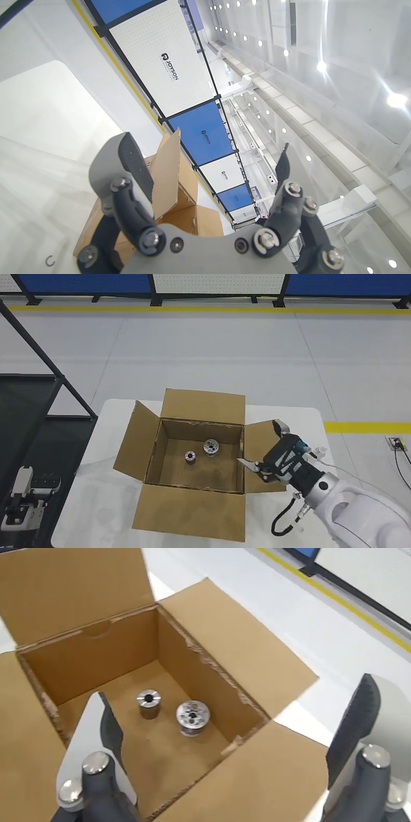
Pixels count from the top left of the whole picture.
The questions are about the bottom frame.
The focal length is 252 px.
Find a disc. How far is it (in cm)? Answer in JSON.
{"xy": [194, 717], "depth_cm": 47.0}
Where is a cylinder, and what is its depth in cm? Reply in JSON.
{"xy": [149, 703], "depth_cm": 45.2}
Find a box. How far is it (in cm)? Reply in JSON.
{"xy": [72, 636], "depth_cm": 38.8}
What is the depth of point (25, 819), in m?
0.228
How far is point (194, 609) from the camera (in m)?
0.460
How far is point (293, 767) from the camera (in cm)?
30.0
